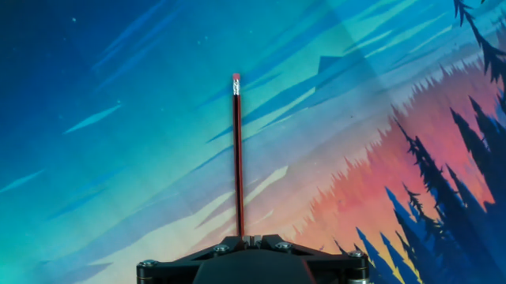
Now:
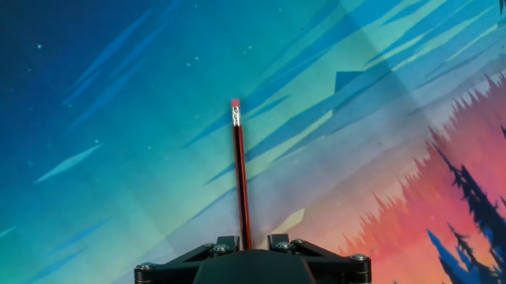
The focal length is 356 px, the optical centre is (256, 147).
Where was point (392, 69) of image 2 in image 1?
[365, 56]
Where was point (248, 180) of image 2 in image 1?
[243, 140]
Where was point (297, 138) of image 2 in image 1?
[285, 108]
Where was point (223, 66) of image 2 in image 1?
[227, 45]
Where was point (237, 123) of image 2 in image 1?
[237, 93]
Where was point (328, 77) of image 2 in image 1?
[313, 60]
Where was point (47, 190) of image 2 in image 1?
[74, 141]
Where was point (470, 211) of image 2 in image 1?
[421, 174]
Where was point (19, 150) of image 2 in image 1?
[50, 105]
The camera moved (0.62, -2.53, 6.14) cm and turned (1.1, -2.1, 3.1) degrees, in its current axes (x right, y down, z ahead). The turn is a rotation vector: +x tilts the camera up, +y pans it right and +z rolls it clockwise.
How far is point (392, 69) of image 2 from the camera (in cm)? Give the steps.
Match in image 1: (365, 56)
Lens distortion: small
Without the rotation = (365, 56) rotated by (-1.1, 2.1, -3.1) degrees = (374, 56)
Shift in x = 374 − 392 = -18 px
Pixels from centre = 374 − 256 = 118 px
Depth = (focal length × move right − pixels from centre × move ahead) ÷ shift = (356 × 0.62 − 118 × 6.14) ÷ (-18) = (220.72 − 724.52) ÷ (-18) = -503.8 ÷ (-18) = 28.0 cm
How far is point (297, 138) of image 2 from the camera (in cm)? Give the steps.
Match in image 1: (285, 108)
Lens distortion: small
Without the rotation = (285, 108) rotated by (-1.1, 2.1, -3.1) degrees = (296, 113)
Shift in y = 113 − 138 = -25 px
Pixels from centre = 113 − 147 = -34 px
Depth = (focal length × move down − pixels from centre × move ahead) ÷ shift = (356 × (-2.53) − (-34) × 6.14) ÷ (-25) = (-900.68 − (-208.76)) ÷ (-25) = -691.92 ÷ (-25) = 27.7 cm
